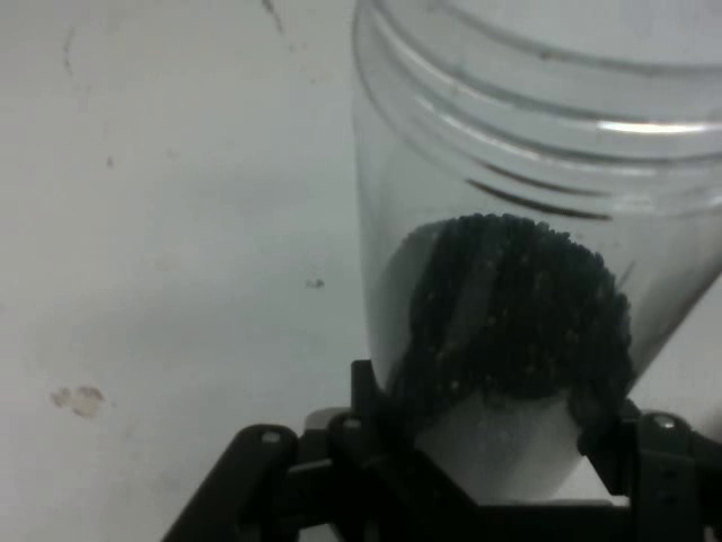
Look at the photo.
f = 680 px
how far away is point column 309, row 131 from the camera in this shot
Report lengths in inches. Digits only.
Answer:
13.5
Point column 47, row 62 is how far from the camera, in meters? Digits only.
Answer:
0.381
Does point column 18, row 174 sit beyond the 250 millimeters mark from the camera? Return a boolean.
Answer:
True
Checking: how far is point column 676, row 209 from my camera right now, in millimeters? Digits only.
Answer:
299
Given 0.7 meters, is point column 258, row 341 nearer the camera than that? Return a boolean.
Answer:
True
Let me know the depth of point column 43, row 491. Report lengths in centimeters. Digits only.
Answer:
25.4
